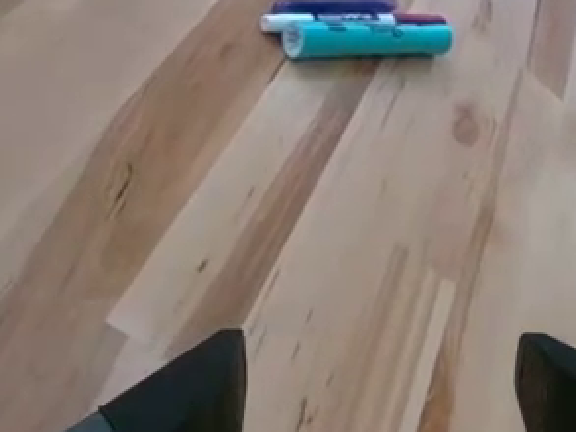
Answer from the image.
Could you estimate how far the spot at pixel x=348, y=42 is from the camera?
346 mm
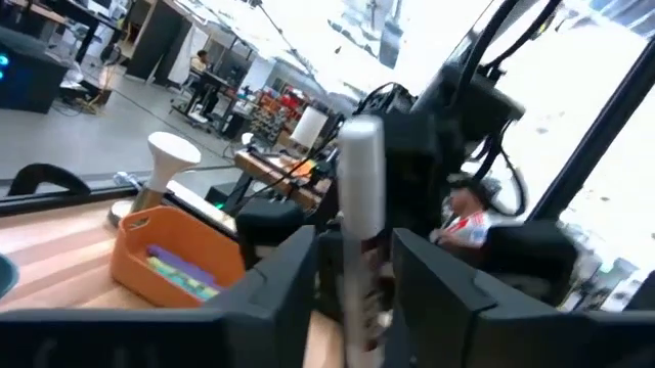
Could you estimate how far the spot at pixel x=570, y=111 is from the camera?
3377 mm
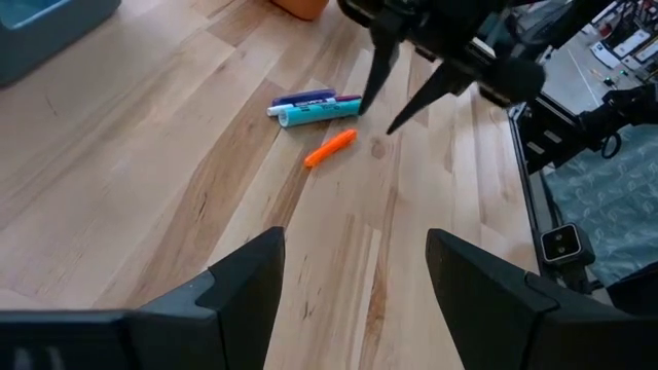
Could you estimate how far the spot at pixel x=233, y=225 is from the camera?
261 mm
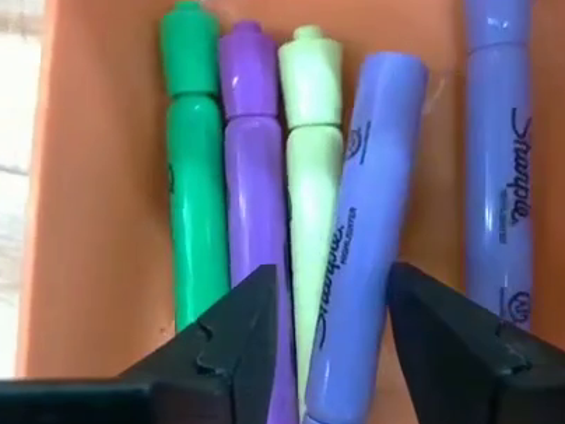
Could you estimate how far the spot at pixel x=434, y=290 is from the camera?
87 mm
